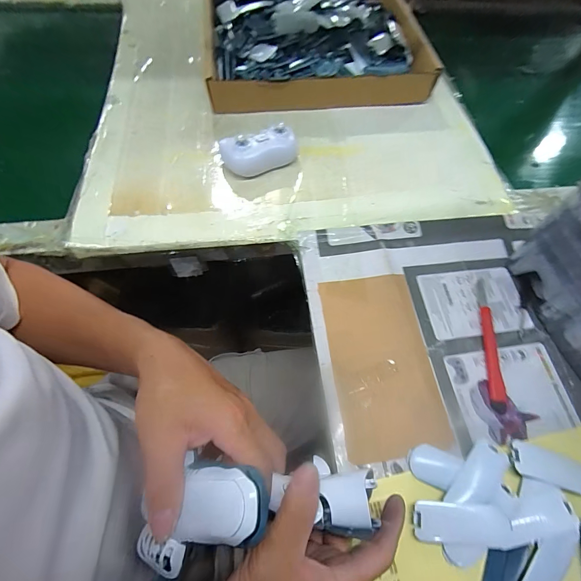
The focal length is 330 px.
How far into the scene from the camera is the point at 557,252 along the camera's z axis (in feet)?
1.128

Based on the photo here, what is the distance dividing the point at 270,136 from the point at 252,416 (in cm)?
38.4

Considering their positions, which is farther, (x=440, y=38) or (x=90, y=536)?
(x=440, y=38)

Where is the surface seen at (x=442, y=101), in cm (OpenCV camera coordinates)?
(27.2, -33.3, 58.2)

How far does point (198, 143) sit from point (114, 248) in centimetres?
22.5

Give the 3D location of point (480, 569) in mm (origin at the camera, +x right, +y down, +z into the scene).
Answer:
(167, 244, 263)

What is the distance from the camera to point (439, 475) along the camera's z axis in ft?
0.984

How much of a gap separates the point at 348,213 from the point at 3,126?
924mm

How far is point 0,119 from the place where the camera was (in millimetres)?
888

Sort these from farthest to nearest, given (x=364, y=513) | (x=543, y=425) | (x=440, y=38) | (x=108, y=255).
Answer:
(x=440, y=38) → (x=108, y=255) → (x=543, y=425) → (x=364, y=513)

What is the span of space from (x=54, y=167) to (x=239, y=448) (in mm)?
1019

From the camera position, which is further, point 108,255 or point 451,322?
point 108,255

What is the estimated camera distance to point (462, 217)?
0.459 meters

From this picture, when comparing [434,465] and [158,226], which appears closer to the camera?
[434,465]

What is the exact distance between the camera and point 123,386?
490 mm

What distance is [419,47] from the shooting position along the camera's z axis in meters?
0.590

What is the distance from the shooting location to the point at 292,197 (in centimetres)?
47.7

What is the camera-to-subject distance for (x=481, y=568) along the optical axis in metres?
0.263

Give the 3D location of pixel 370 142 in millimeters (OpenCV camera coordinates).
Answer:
(135, -240, 544)

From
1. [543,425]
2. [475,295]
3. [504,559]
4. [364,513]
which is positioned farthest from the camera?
[475,295]

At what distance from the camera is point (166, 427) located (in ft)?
0.849

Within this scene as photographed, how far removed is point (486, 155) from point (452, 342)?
339mm

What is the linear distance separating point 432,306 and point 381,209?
0.158 m
